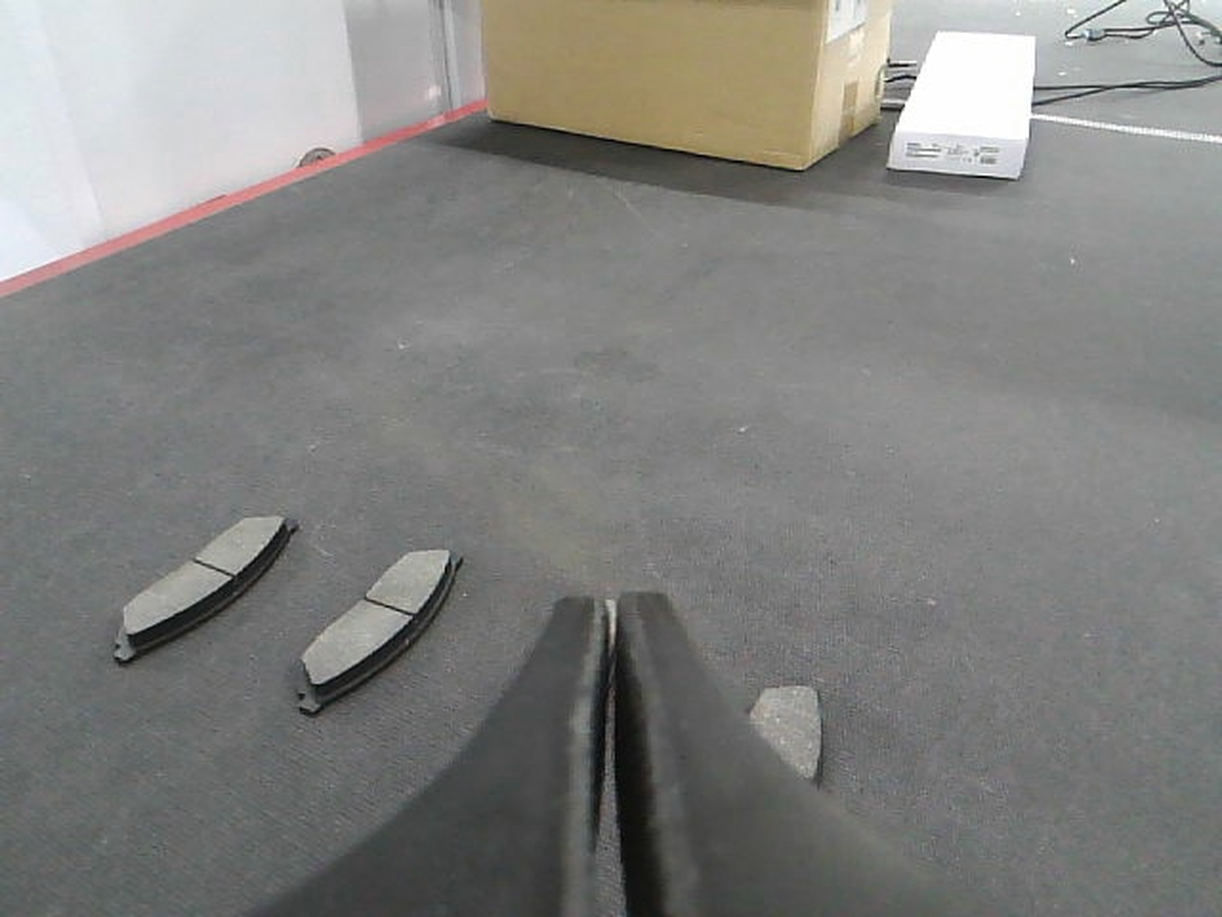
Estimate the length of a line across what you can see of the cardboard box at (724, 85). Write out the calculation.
Actual size: about 49.9 cm
Edges: (487, 85), (881, 85)
Apparent size = 881 - 487 = 394 px
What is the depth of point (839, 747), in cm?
41.1
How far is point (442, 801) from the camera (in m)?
0.074
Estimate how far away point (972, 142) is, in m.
1.032
